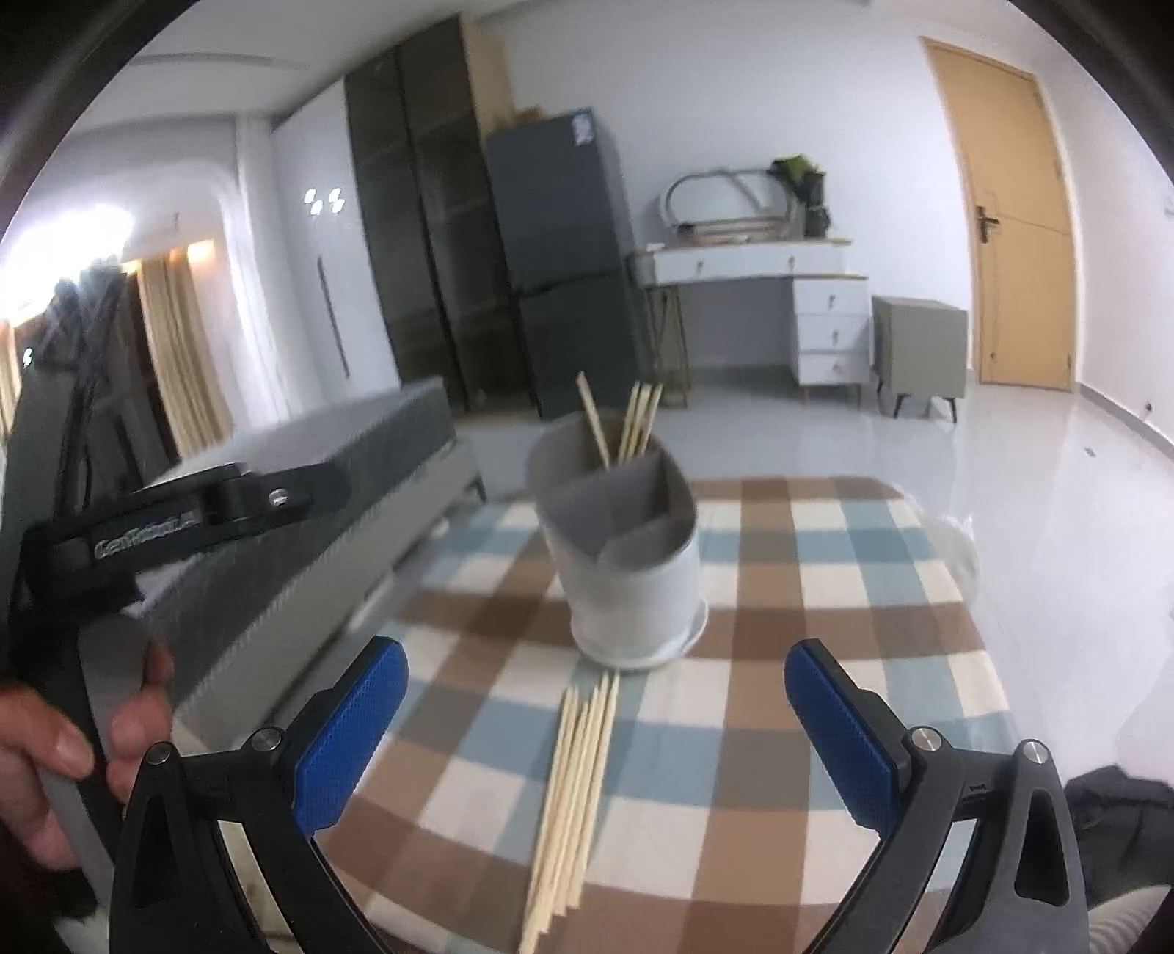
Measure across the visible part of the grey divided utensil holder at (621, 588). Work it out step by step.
Real size ≈ 10.6 cm
Opposite edges: (552, 558), (696, 515)
Apparent size = √((696 - 552)² + (558 - 515)²) = 150 px
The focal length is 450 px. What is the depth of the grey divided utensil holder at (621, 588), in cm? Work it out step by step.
Depth = focal length × real size / apparent size = 450 × 10.6 / 150 = 31.8 cm
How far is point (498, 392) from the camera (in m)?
2.191
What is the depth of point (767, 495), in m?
0.547
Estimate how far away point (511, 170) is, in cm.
148.9
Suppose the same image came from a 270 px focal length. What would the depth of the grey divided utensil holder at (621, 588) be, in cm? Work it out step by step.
Depth = focal length × real size / apparent size = 270 × 10.6 / 150 = 19.1 cm
